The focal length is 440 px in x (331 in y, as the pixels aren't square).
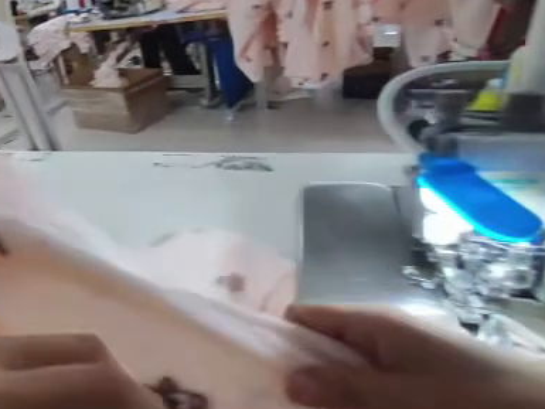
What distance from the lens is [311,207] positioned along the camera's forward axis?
458 millimetres

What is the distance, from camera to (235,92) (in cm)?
255.5

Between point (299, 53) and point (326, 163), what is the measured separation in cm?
119.9

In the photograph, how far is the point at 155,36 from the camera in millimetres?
2802

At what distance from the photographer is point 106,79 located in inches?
92.27

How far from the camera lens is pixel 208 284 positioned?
19.18 inches

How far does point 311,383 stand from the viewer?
0.237 m

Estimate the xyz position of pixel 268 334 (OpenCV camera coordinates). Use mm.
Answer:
(-5, 80, 240)

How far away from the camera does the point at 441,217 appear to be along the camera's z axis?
0.329m

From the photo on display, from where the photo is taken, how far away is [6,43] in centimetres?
27.1

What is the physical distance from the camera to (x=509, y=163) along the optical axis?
12.29 inches

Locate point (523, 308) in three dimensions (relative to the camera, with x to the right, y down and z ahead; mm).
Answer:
(143, 79, 373)

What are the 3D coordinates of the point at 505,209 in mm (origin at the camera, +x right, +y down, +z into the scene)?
(109, -1, 286)
